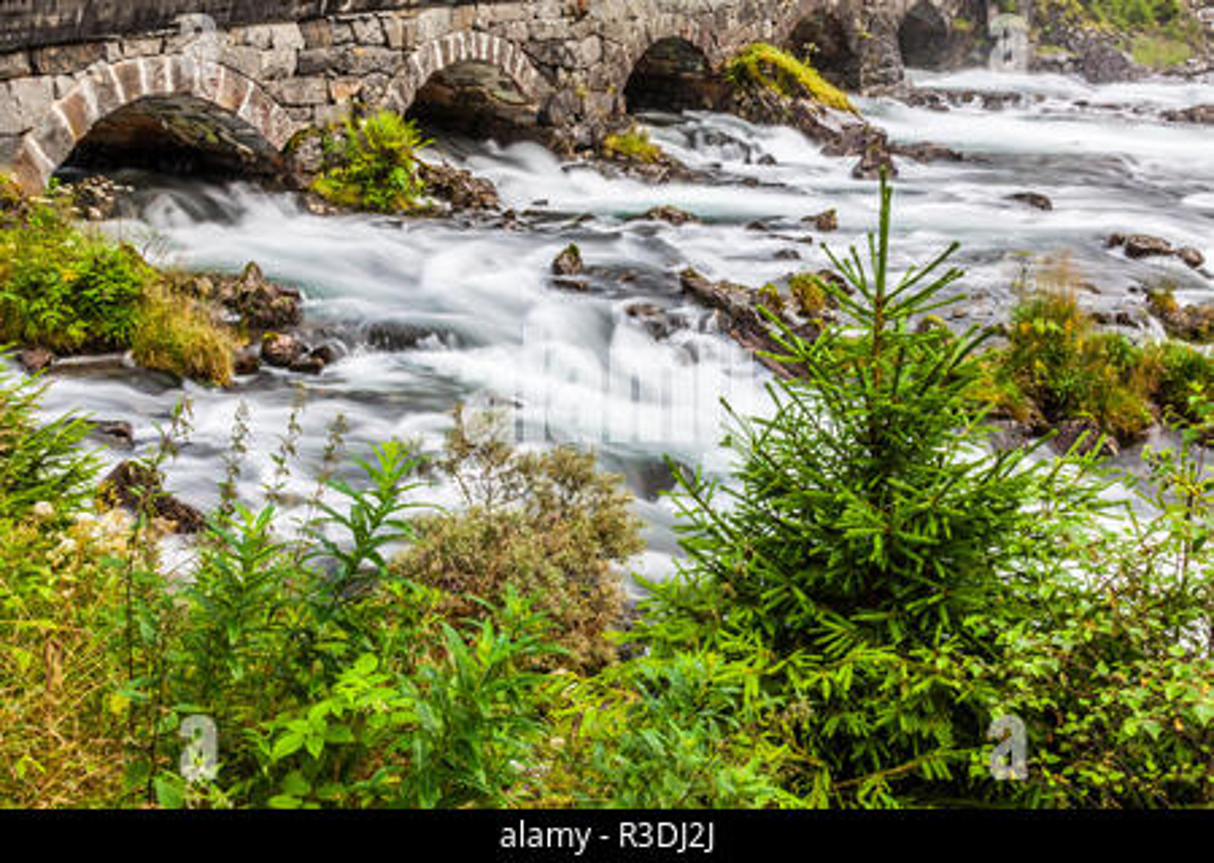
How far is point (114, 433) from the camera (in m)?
6.15
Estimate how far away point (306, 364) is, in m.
7.66
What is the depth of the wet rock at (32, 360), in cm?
694.3
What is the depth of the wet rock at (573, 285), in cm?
936.7
